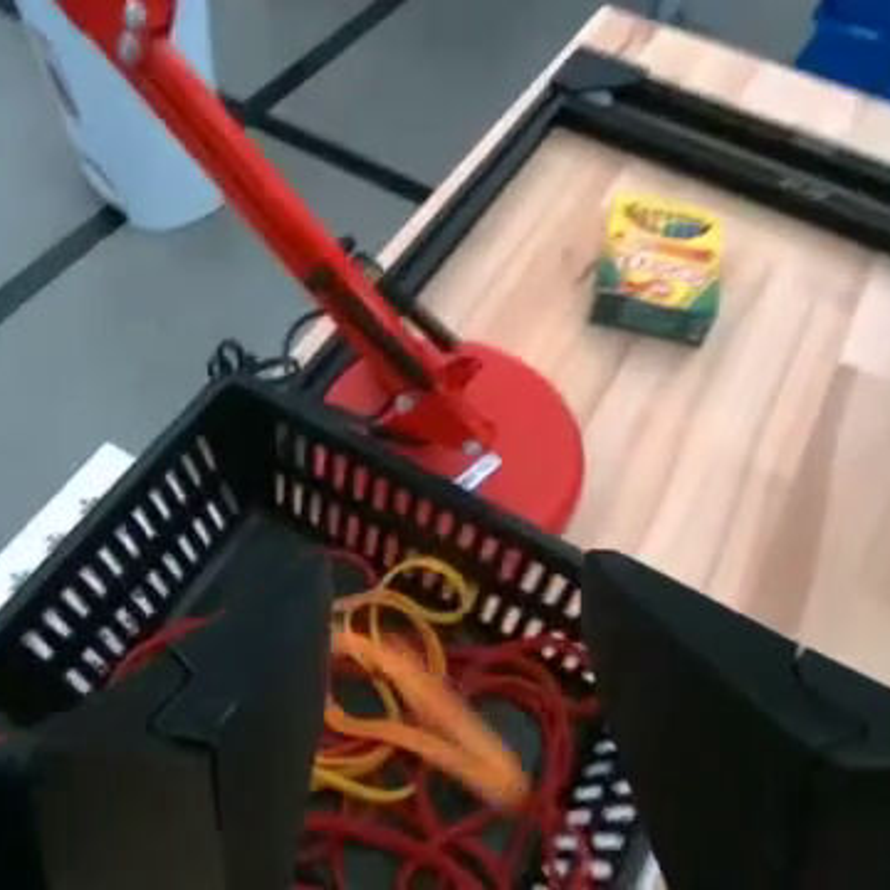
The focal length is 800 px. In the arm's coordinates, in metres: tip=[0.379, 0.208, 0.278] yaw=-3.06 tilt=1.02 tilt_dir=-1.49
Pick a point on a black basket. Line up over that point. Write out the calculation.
Black basket: at (260, 458)
Where the gripper would land: (429, 829)
Error right in the picture ~ -0.051 m
Error up in the picture ~ 0.098 m
Picture right, in the arm's axes = (cos(yaw), sin(yaw)) = (cos(-3.06), sin(-3.06)) = (-0.997, -0.082)
Picture up, in the arm's axes = (-sin(yaw), cos(yaw)) = (0.082, -0.997)
Move = error right * picture right + error up * picture up = -0.051 * (-0.997, -0.082) + 0.098 * (0.082, -0.997) = (0.059, -0.094) m
New position = tip + move = (0.379, 0.208) + (0.059, -0.094) = (0.438, 0.114) m
Length of the move = sqrt(0.059**2 + (-0.094)**2) = 0.111 m
Lined up before moving (within 0.02 m)? 0.111 >= 0.02, so no
